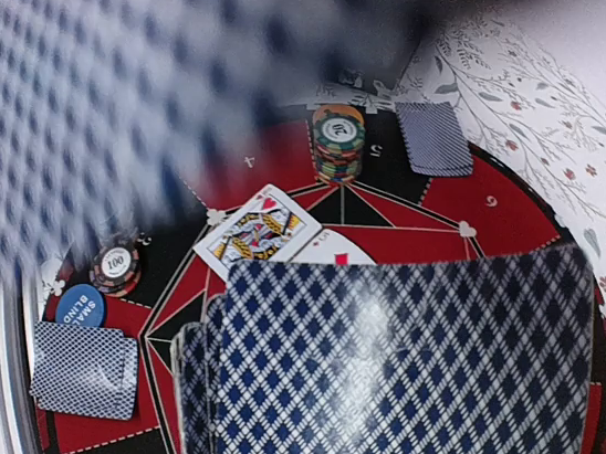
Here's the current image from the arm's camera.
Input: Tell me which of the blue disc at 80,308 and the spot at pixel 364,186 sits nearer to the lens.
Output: In the depth comparison of the blue disc at 80,308 and the spot at pixel 364,186, the closer one is the blue disc at 80,308.
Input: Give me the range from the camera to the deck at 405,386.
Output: The deck at 405,386 is at a depth of 2 in.
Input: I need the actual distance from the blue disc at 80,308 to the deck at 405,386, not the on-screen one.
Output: Between the blue disc at 80,308 and the deck at 405,386, the distance is 11 in.
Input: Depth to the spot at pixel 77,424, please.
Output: From the viewpoint of this photo, the spot at pixel 77,424 is 8 in away.
